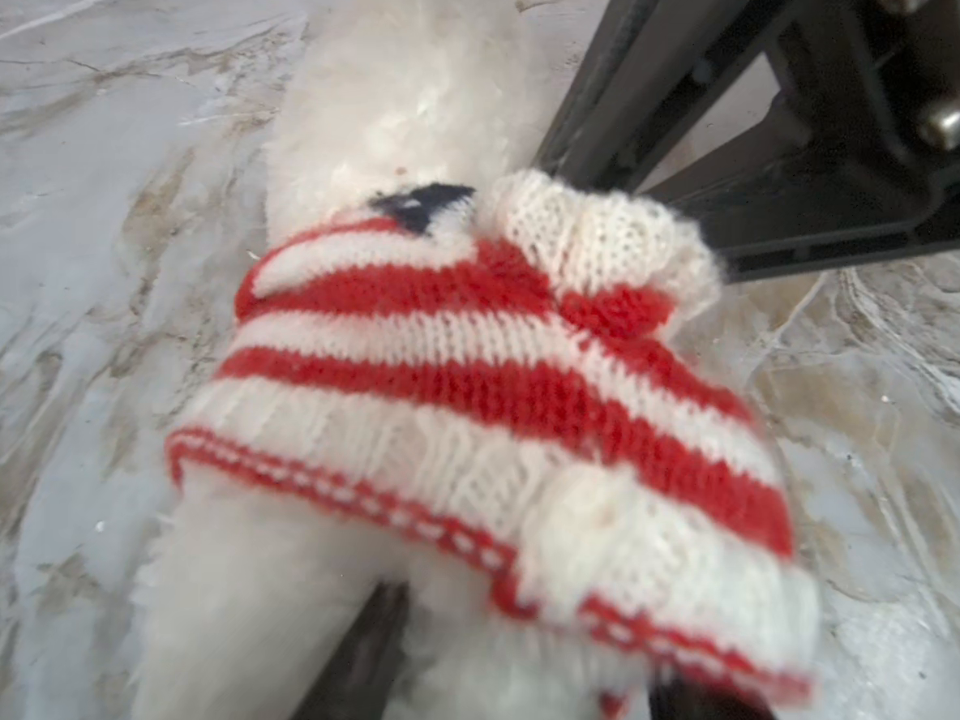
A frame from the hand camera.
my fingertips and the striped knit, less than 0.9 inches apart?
no
